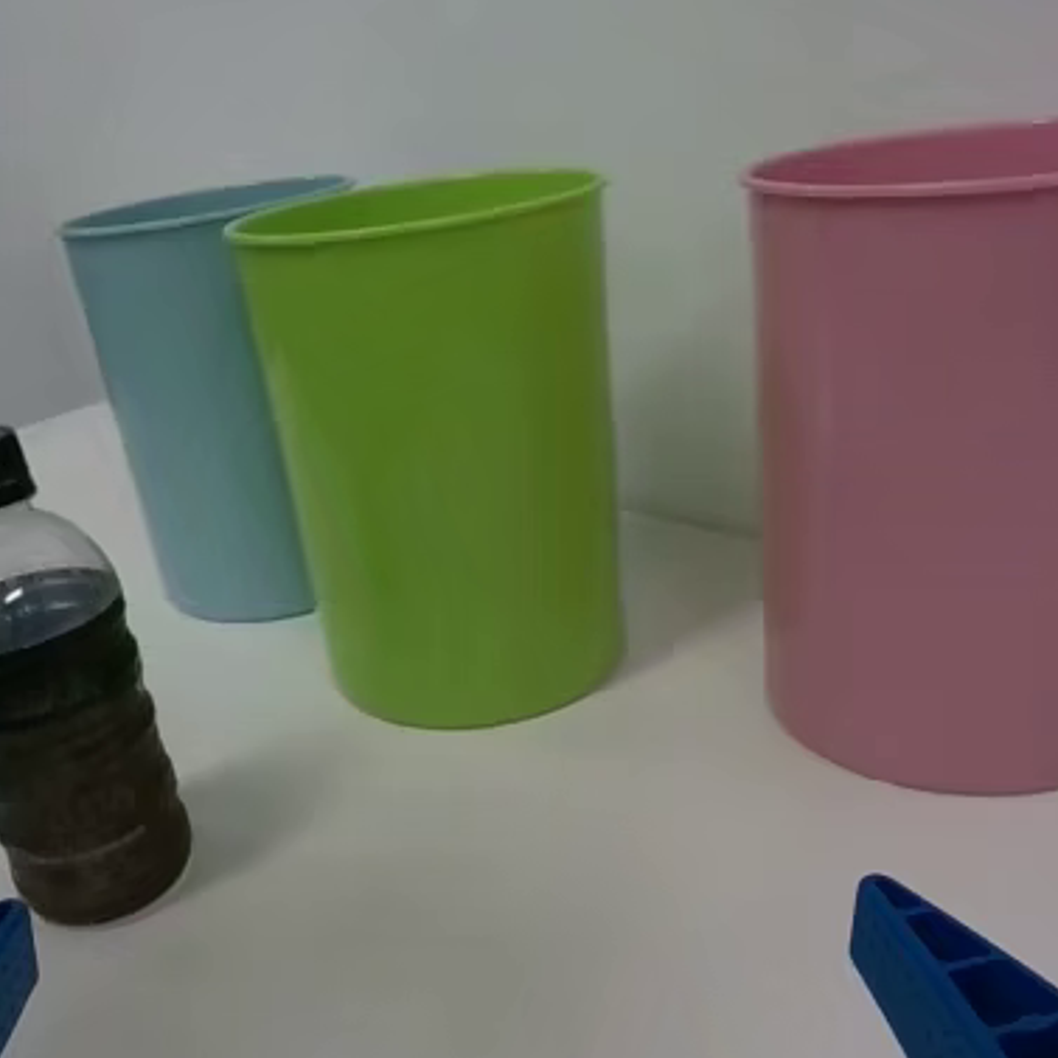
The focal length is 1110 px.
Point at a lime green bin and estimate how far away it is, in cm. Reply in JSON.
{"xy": [442, 405], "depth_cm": 44.2}
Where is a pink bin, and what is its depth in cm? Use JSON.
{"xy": [941, 371], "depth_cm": 35.5}
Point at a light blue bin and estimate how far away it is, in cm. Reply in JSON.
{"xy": [166, 310], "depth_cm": 55.5}
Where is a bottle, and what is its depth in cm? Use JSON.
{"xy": [40, 660], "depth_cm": 36.5}
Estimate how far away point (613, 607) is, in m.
0.528
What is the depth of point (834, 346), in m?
0.376
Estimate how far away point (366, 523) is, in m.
0.478
